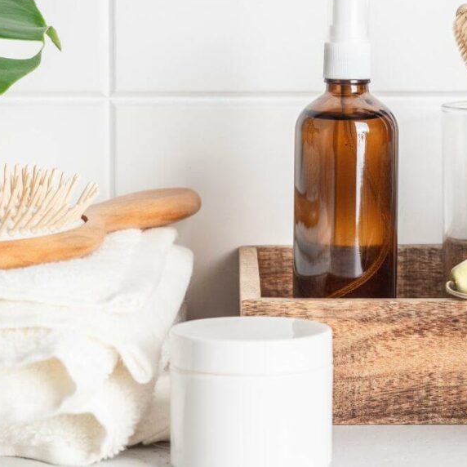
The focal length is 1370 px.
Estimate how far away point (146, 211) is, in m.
0.849
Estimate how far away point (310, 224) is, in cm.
79.9
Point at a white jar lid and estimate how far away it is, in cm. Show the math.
Pixel: (251, 346)
Edge pixels: (169, 346), (331, 346)
Apparent span = 331 - 169 = 162 px
Actual span ~ 7.8 cm
Depth = focal length * actual span / apparent span = 1370 * 7.8 / 162 = 66.0 cm
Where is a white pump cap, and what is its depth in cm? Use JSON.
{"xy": [348, 36], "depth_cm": 77.9}
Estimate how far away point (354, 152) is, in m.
0.794
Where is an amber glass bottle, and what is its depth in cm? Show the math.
Pixel: (345, 195)
Edge pixels: (344, 295), (347, 80)
Apparent span = sqrt((347 - 344)**2 + (295 - 80)**2) = 215 px
Actual span ~ 12.6 cm
Depth = focal length * actual span / apparent span = 1370 * 12.6 / 215 = 80.3 cm
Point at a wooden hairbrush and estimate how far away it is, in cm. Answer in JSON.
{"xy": [27, 219], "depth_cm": 74.9}
